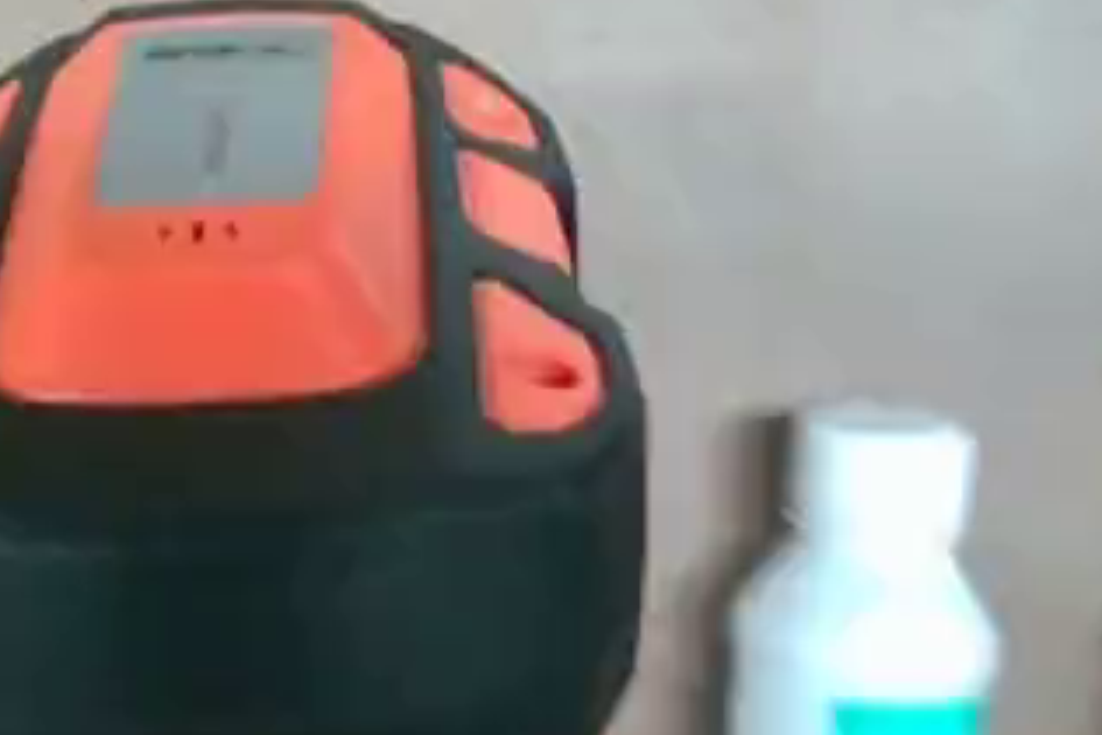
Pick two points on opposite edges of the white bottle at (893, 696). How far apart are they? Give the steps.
True span ≈ 4.6 cm
Edges: (727, 688), (989, 701)
Span in pixels = sqrt((989 - 727)^2 + (701 - 688)^2) = 262 px
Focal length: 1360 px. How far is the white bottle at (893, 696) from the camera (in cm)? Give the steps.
Depth = focal length * true span / span in pixels = 1360 * 4.6 / 262 = 23.9 cm
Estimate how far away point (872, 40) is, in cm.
24.1
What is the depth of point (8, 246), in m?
0.095
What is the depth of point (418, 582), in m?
0.076
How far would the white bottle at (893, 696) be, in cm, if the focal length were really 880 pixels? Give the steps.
Depth = focal length * true span / span in pixels = 880 * 4.6 / 262 = 15.5 cm
